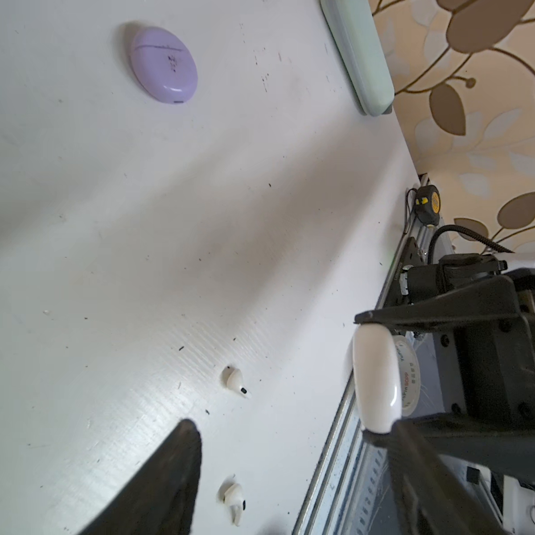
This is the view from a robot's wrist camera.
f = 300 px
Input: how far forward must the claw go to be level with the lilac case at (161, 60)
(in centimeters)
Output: 20
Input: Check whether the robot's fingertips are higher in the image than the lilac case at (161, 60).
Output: no
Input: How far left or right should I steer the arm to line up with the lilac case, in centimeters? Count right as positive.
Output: -10
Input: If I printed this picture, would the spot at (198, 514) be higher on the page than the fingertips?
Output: no
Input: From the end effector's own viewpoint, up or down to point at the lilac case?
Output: up
